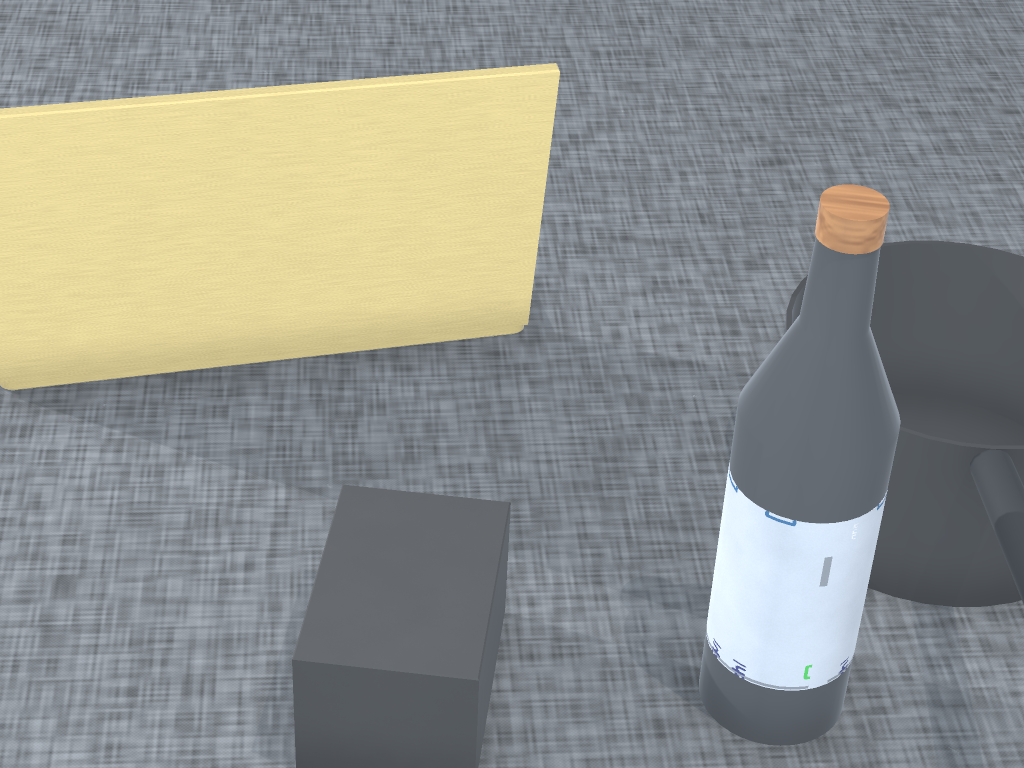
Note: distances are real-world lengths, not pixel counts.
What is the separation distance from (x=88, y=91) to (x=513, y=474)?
55.6 centimetres

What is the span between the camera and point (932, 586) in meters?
1.076

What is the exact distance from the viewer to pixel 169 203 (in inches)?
44.22

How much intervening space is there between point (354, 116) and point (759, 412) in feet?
1.106

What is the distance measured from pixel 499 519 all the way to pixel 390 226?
0.247 m

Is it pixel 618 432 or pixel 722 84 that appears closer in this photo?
pixel 618 432

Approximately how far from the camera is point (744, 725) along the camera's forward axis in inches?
39.10

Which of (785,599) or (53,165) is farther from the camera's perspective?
(53,165)

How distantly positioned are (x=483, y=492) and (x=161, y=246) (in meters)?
0.238

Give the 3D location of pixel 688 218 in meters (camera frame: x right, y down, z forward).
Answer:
(0.126, -0.119, 1.398)

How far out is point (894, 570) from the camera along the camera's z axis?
107.7 cm

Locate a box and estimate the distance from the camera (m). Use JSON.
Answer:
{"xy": [401, 632], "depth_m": 0.938}

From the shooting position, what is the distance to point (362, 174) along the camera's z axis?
3.746 ft

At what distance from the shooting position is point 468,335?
126.4 cm

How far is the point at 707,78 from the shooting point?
156.9 cm

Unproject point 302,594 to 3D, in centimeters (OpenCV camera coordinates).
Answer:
(-11.5, 11.5, 107.0)

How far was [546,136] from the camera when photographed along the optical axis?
115.4 centimetres

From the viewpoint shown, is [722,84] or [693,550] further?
[722,84]
